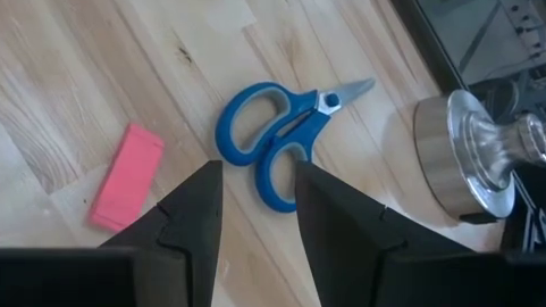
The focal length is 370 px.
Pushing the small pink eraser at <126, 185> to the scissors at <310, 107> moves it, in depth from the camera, farther
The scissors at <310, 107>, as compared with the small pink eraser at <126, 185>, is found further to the right in the image.
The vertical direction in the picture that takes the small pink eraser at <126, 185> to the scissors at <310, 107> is up.
